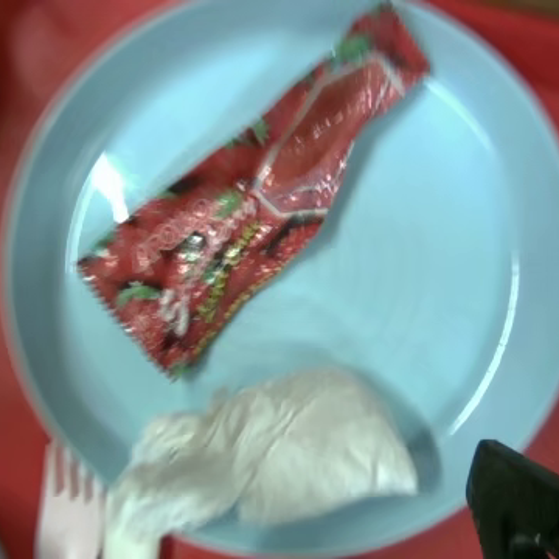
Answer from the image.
[request] Under 5 centimeters from my fingertips to the white fork? (Y/N)
[reply] N
[request] How far is the pale-blue plate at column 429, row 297 from the end of the gripper fingers? Measure in centimeters. Round it. Number only.
[reply] 10
